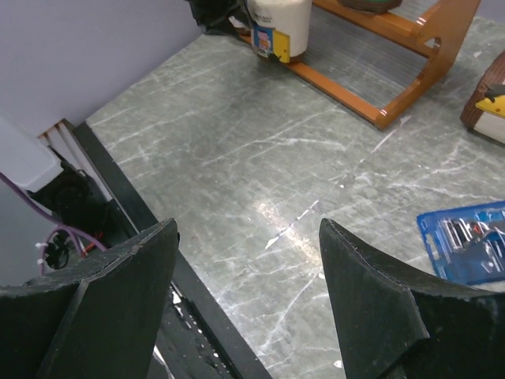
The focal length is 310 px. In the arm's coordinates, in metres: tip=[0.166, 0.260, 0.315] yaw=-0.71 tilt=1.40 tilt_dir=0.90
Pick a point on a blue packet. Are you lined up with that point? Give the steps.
Blue packet: pixel (463, 238)
Where the gripper would land, going straight down: (306, 313)
Gap right in the picture ~ 0.211 m
Gap up in the picture ~ 0.083 m
Picture right, in the arm's axes = (cos(yaw), sin(yaw)) = (cos(-0.71), sin(-0.71)) = (0.758, -0.652)
Picture up, in the arm's axes = (-sin(yaw), cos(yaw)) = (0.652, 0.758)
Move = gap right * picture right + gap up * picture up = 0.211 * (0.758, -0.652) + 0.083 * (0.652, 0.758) = (0.214, -0.075) m
Goal = tip + move = (0.166, 0.260) + (0.214, -0.075) = (0.380, 0.185) m
Distance to move = sqrt(0.214**2 + (-0.075)**2) = 0.227 m
Lined up (within 0.02 m)? 0.227 >= 0.02, so no
